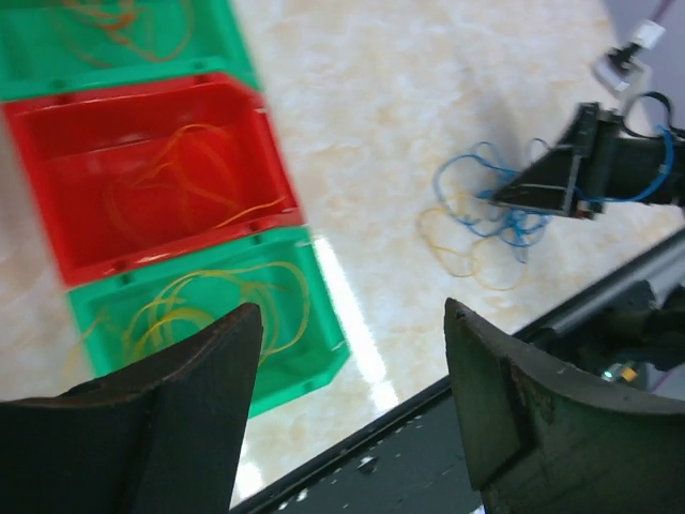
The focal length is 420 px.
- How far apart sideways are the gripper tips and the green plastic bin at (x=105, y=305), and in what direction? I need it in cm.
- 16.8 centimeters to the left
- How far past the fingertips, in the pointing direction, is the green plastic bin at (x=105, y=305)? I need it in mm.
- 75 millimeters
